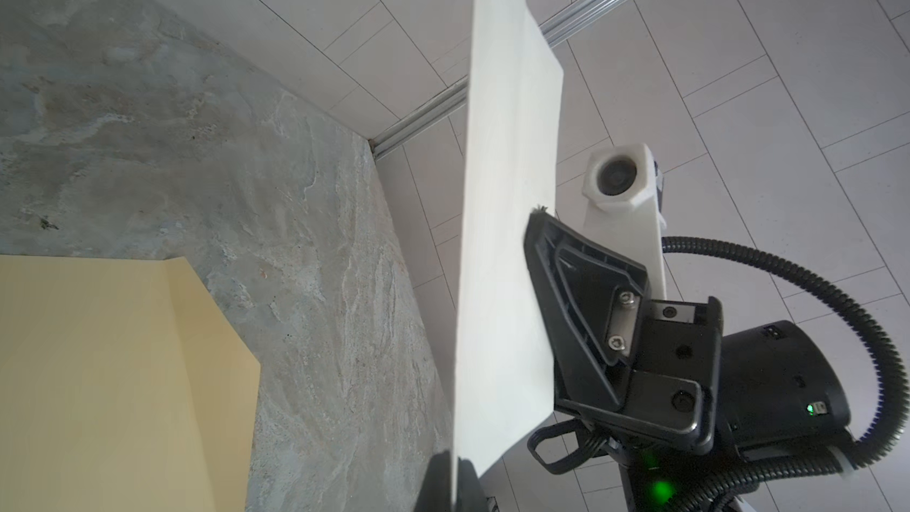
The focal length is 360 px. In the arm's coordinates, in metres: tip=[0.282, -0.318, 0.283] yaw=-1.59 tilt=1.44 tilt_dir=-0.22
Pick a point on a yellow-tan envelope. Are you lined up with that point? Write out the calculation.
Yellow-tan envelope: at (101, 402)
Where the gripper would land if lowered vertically: below the picture
Offset right in the picture ≈ -0.014 m
Offset up in the picture ≈ 0.097 m
Picture right, in the arm's axes = (cos(yaw), sin(yaw)) = (cos(-1.59), sin(-1.59)) = (-0.019, -1.000)
Picture up, in the arm's axes = (-sin(yaw), cos(yaw)) = (1.000, -0.019)
Move = offset right · picture right + offset up · picture up = -0.014 · (-0.019, -1.000) + 0.097 · (1.000, -0.019) = (0.097, 0.012) m
Target = tip + move = (0.282, -0.318) + (0.097, 0.012) = (0.379, -0.306) m
Distance to move = √(0.097² + 0.012²) = 0.098 m
Lined up (within 0.02 m)? 0.098 ≥ 0.02, so no
